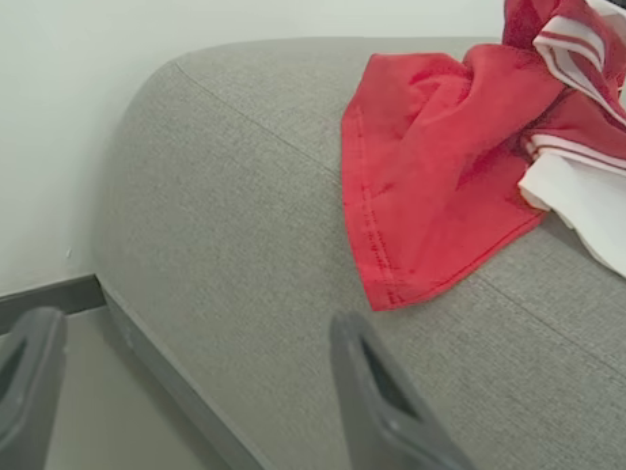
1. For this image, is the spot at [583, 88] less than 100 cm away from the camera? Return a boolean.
True
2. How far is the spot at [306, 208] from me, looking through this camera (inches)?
Roughly 17.1 in
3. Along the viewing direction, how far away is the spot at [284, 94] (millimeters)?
Roughly 502 mm
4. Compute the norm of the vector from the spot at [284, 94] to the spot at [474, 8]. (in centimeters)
Roughly 52.7 cm
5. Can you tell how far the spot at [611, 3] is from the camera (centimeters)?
Roughly 46.5 cm
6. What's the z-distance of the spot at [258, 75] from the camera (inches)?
Roughly 20.5 in
